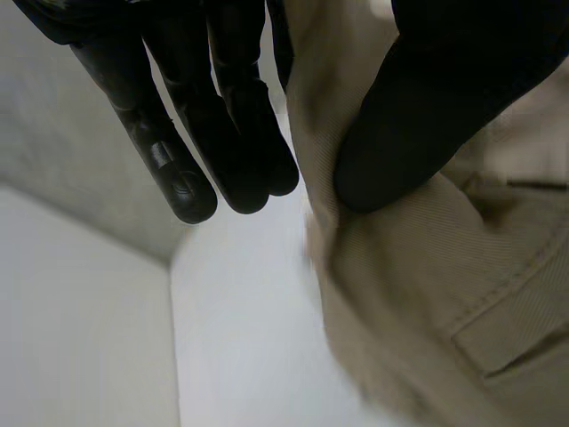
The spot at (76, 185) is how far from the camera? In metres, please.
0.621 m
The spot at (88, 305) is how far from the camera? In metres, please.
0.472 m
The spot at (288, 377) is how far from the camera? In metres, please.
0.317 m
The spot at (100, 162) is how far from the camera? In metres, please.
0.620 m
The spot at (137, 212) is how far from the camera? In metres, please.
0.673 m
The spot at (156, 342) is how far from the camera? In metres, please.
0.493 m
